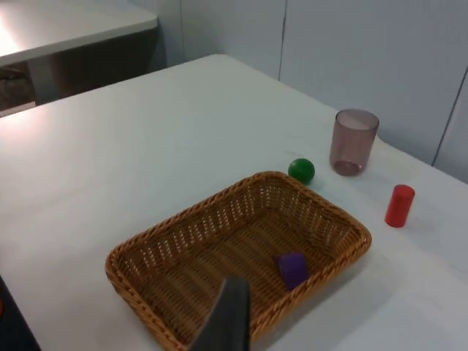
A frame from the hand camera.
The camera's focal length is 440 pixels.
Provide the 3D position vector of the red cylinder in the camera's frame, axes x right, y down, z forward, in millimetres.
(241, 7, 634)

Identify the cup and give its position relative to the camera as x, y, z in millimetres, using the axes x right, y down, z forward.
(193, -91, 709)

